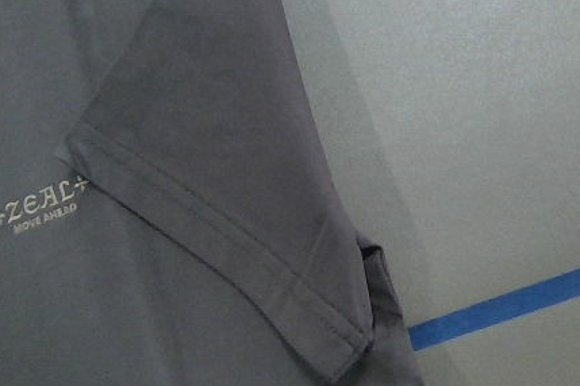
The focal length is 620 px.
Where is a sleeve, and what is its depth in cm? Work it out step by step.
Location: (196, 131)
Endpoints: (100, 189), (315, 125)
Size in pixels = sqrt((315 - 100)**2 + (189 - 125)**2) = 224 px
Physical size ~ 10.6 cm
Depth = focal length * physical size / size in pixels = 620 * 10.6 / 224 = 29.3 cm
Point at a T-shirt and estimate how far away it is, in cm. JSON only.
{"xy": [157, 346], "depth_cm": 27.6}
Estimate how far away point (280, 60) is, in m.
0.282
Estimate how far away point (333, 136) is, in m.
0.274
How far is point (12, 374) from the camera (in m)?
0.290
